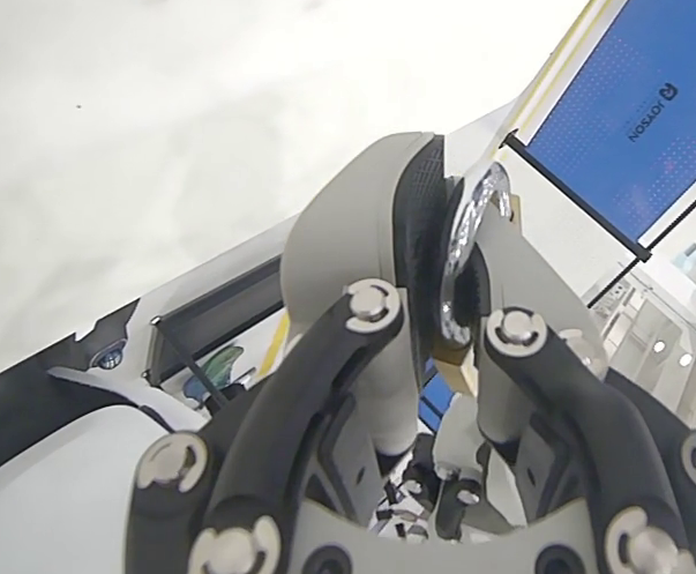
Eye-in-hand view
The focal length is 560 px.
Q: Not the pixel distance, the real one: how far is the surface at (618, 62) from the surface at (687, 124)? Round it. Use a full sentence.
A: The direct distance between the surface at (618, 62) and the surface at (687, 124) works out to 0.5 m.
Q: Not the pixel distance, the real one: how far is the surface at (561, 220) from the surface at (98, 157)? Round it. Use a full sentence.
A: The direct distance between the surface at (561, 220) and the surface at (98, 157) works out to 3.5 m.
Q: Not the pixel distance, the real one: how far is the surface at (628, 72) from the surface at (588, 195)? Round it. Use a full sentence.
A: The direct distance between the surface at (628, 72) and the surface at (588, 195) works out to 0.8 m.
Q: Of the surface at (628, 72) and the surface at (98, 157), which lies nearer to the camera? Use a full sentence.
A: Of the surface at (628, 72) and the surface at (98, 157), the camera is closer to the surface at (98, 157).
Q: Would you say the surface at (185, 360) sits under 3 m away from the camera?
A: Yep
